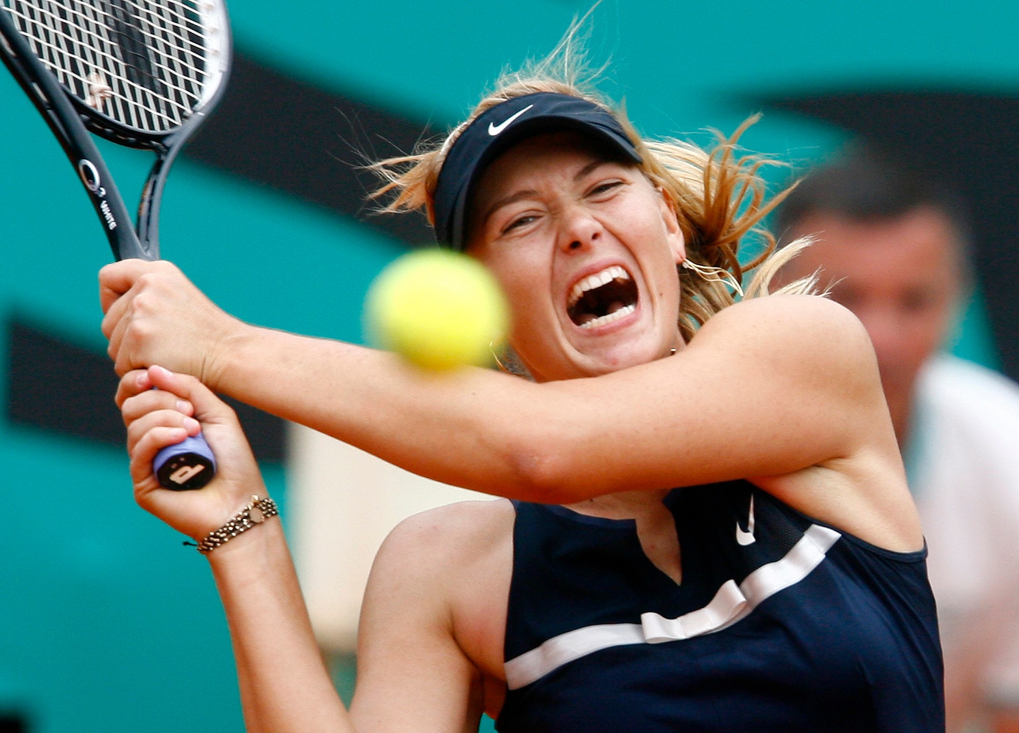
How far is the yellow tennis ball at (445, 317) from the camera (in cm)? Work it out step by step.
Edge pixels: (363, 315), (509, 315)
Physical size ≈ 9.2 cm
Size in the image = 509 − 363 = 146 px
Focal length ≈ 13210 px
Depth = focal length × physical size ÷ size in the image = 13210 × 9.2 ÷ 146 = 832.4 cm
